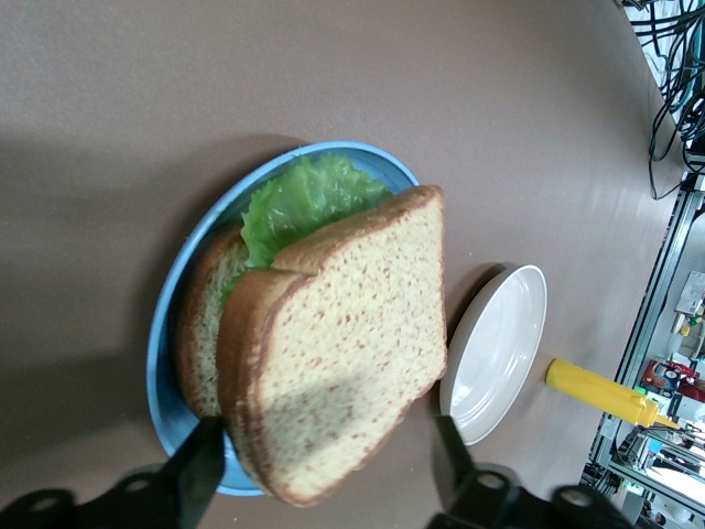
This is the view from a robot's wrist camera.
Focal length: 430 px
To have my jaws aim straight at the bread slice seen at (x=332, y=338), which way in my camera view: up or down? Answer in a sentence.
Answer:
To aim directly at the bread slice seen at (x=332, y=338), the end effector must shift, in its own camera frame, up.
In this picture, how far from the camera is the bread slice seen at (x=332, y=338), in m? Answer in a sentence.
Answer:
The distance between the lens and the bread slice seen at (x=332, y=338) is 0.161 metres.
